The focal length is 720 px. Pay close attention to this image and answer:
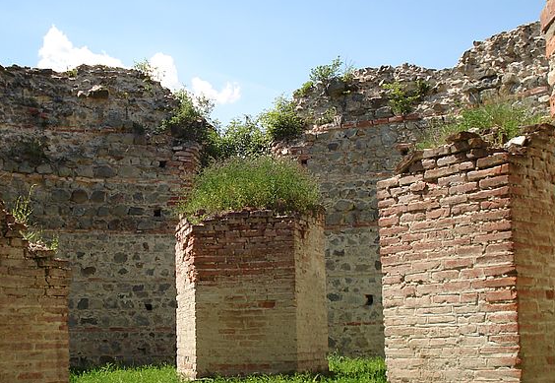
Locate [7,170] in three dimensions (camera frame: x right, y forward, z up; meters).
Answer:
(-5.68, 15.07, 0.43)

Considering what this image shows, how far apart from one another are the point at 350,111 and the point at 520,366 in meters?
10.6

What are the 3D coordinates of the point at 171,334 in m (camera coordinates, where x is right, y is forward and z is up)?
(-2.22, 15.07, -2.99)

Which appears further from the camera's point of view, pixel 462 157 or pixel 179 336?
pixel 179 336

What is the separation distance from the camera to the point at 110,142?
52.7ft

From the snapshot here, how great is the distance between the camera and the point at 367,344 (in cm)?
1499

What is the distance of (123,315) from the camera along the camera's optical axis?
15.0 metres

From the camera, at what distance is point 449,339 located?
6.75 metres

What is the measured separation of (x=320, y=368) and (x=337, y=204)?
197 inches

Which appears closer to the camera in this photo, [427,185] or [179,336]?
[427,185]

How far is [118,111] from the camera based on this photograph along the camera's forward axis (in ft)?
53.7

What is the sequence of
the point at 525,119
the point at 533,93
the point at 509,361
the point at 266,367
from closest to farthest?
the point at 509,361
the point at 525,119
the point at 266,367
the point at 533,93

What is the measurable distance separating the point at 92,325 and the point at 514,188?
10.5m

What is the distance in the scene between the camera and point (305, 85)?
17.0m

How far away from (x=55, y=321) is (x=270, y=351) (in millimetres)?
4120

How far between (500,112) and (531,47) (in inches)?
312

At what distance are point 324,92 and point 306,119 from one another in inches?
29.4

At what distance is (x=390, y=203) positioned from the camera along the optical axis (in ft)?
24.5

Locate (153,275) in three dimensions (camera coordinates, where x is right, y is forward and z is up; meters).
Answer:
(-2.65, 15.33, -1.78)

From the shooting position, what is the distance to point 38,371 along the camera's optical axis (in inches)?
288

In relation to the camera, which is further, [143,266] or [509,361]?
[143,266]

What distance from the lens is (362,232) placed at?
15663 millimetres

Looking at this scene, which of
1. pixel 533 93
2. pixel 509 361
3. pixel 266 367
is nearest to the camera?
pixel 509 361
